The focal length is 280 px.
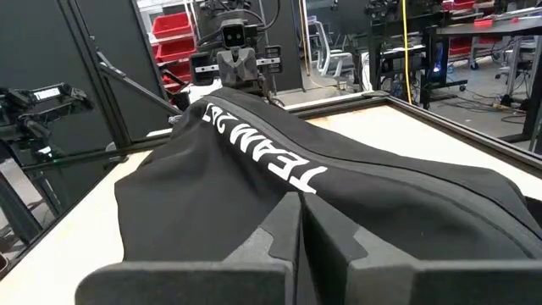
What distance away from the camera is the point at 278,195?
0.772 feet

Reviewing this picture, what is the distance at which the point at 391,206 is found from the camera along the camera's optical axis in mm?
167

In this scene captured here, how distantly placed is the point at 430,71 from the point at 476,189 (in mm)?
2814

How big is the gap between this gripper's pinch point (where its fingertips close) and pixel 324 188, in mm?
94

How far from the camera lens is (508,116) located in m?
2.698

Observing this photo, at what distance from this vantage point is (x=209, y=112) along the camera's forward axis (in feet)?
1.173

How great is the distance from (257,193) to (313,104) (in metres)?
0.630

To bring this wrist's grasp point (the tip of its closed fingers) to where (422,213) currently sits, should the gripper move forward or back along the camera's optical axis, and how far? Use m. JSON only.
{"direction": "forward", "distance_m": 0.048}

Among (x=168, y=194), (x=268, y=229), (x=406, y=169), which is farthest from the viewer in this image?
(x=168, y=194)

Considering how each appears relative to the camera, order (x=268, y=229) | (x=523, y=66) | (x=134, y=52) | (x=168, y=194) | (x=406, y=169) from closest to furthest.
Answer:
1. (x=268, y=229)
2. (x=406, y=169)
3. (x=168, y=194)
4. (x=134, y=52)
5. (x=523, y=66)

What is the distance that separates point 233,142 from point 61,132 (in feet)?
2.958

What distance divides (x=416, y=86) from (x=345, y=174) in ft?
9.006

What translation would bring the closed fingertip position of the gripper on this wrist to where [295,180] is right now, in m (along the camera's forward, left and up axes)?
(0.112, -0.008, -0.002)

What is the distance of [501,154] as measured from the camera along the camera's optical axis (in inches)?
16.52

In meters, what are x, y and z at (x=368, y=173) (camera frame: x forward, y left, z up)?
(0.196, -0.069, -0.014)

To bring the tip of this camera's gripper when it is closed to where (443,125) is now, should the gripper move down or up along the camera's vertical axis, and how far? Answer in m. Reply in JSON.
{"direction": "up", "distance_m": 0.075}

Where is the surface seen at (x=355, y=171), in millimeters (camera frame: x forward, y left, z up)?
(203, -61, -13)

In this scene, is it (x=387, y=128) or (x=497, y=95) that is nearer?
(x=387, y=128)

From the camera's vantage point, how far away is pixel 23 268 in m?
0.384

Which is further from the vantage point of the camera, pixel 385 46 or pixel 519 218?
pixel 385 46

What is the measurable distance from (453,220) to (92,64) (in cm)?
76.6

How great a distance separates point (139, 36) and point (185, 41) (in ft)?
7.369

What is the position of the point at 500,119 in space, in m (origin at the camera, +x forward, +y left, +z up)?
(2.693, -2.256, 0.347)

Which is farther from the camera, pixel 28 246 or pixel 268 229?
pixel 28 246

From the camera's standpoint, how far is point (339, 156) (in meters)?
0.236

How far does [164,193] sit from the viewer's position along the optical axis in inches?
12.68

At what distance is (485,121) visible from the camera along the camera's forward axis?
8.825 ft
